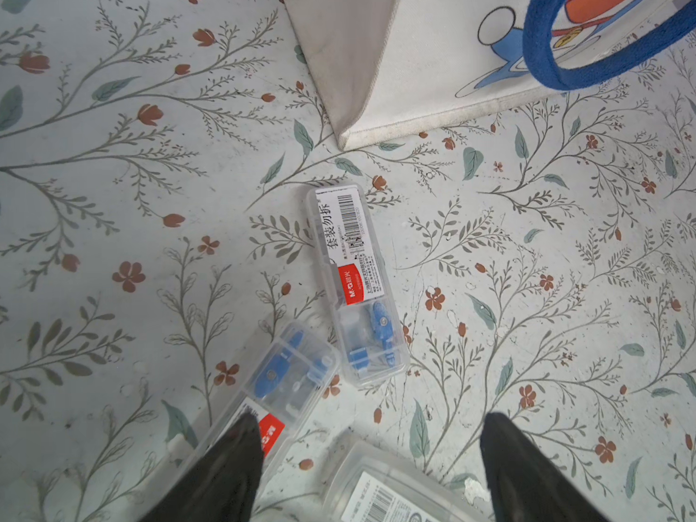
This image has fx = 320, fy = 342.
how far left or right do the fingers have to go to be in line with the canvas bag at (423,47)
Report lengths in cm. right: 2.4
Left or right: where is the paper barcode label at (341,209) relative to the jaws? left
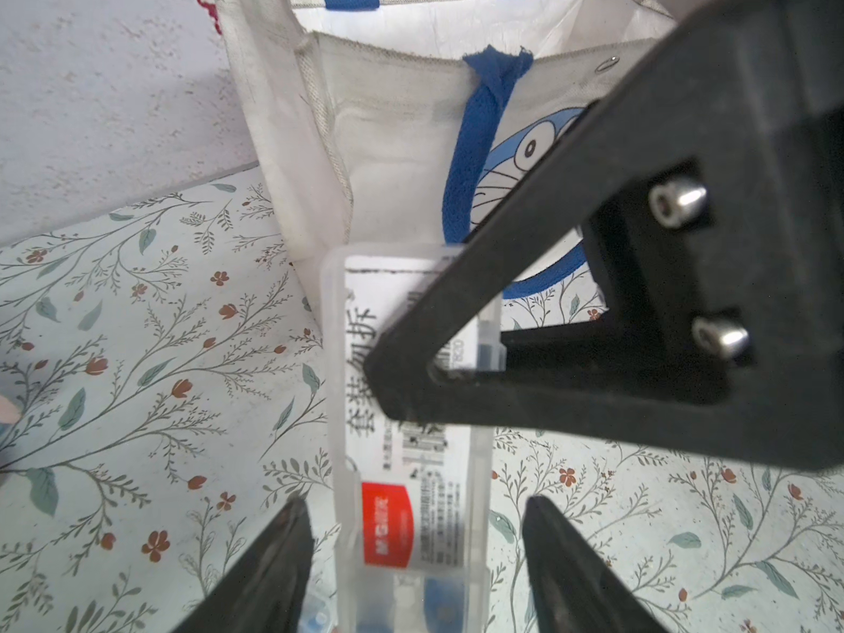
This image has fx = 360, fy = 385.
how far left or right do the fingers have to go to be in line with the canvas bag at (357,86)
Report lengths in cm. left: 2.6
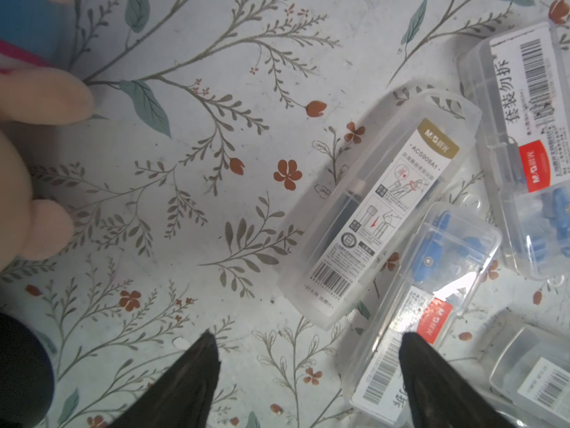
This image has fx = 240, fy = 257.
how far left or right do the fingers have to go to be in line with the paper barcode label at (552,387)
Report lengths in cm. right: 13.4
